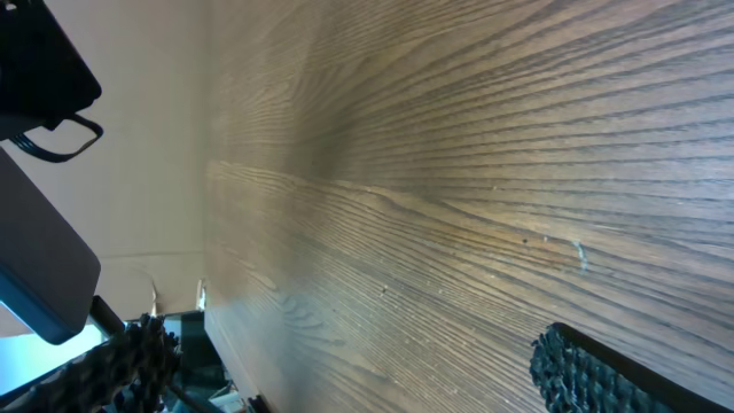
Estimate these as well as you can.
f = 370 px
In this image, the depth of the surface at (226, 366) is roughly 76 cm.
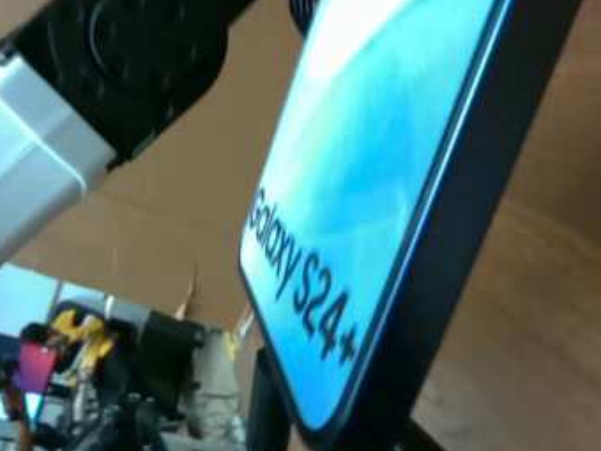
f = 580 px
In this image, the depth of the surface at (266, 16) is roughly 79 cm.
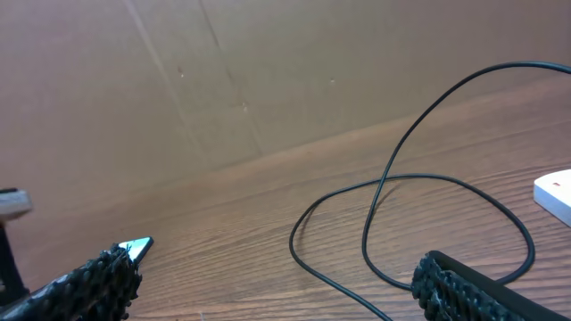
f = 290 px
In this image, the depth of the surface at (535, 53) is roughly 51 cm.
